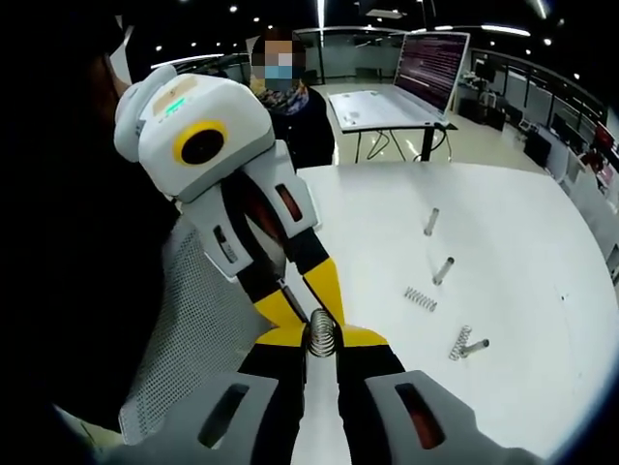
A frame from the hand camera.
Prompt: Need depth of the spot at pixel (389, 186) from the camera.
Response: Roughly 44.0 cm.

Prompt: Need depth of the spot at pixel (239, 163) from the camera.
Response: Roughly 11.4 cm.

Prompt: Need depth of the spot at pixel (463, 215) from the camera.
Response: Roughly 35.6 cm.

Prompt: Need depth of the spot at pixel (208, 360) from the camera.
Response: Roughly 17.6 cm.

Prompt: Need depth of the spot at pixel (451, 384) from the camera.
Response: Roughly 17.2 cm.

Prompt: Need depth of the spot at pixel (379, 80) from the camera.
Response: Roughly 408.9 cm.

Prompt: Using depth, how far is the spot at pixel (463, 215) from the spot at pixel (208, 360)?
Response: Roughly 50.8 cm.

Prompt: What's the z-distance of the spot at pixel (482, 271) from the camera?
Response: Roughly 26.9 cm.

